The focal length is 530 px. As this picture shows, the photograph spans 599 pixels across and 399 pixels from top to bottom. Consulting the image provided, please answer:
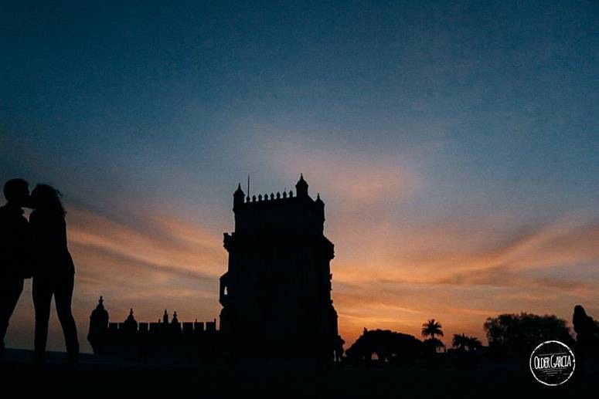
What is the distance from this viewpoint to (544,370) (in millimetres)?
9477

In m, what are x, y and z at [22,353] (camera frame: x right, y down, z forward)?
(-8.21, 4.56, 15.63)

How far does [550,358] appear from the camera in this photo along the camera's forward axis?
9172 millimetres

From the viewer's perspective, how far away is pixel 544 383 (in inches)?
387

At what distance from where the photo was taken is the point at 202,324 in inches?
2029

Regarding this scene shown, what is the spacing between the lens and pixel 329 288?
56.9 metres

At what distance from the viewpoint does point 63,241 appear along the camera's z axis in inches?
348

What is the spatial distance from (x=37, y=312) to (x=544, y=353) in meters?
8.55

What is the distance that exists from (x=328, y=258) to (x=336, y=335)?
8.22 metres

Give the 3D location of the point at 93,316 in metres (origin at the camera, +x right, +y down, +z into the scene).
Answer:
(-22.09, 12.58, 56.44)

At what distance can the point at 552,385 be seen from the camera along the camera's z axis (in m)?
10.4

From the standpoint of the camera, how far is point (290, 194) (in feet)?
185

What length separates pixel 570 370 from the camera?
912 centimetres

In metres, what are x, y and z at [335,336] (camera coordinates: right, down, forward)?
(3.84, 14.44, 55.66)

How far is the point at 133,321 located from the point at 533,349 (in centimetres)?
5143
